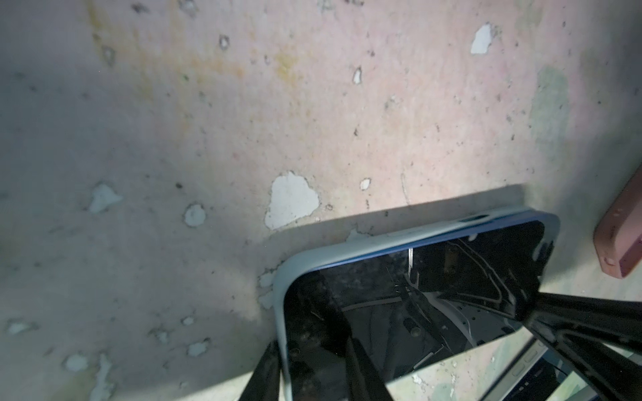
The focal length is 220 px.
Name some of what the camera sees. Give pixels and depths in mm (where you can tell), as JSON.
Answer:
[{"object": "reddish-brown block", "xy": [622, 239]}, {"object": "phone case", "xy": [347, 244], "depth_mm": 90}]

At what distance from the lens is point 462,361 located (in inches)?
5.99

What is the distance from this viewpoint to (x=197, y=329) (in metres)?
0.081

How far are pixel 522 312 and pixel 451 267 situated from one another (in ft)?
0.211

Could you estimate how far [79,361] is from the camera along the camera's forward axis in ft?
0.229

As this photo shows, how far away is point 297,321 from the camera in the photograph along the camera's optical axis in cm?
8.4

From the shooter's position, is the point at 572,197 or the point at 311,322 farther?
the point at 572,197

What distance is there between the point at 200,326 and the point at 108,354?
27mm

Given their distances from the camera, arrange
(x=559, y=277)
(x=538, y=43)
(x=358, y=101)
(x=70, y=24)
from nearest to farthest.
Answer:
1. (x=70, y=24)
2. (x=358, y=101)
3. (x=538, y=43)
4. (x=559, y=277)

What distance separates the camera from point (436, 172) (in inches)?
3.98

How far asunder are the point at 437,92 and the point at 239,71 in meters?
0.076

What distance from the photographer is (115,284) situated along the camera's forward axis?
0.068 metres

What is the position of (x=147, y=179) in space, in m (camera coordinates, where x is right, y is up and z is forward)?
(-0.047, 0.011, 0.064)

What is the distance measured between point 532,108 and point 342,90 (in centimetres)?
10.6

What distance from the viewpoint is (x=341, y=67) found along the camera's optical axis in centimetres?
7.5

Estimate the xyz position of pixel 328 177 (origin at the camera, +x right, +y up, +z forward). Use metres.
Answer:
(0.006, 0.014, 0.084)

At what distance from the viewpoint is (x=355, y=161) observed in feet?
0.281

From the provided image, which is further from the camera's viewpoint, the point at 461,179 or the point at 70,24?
the point at 461,179
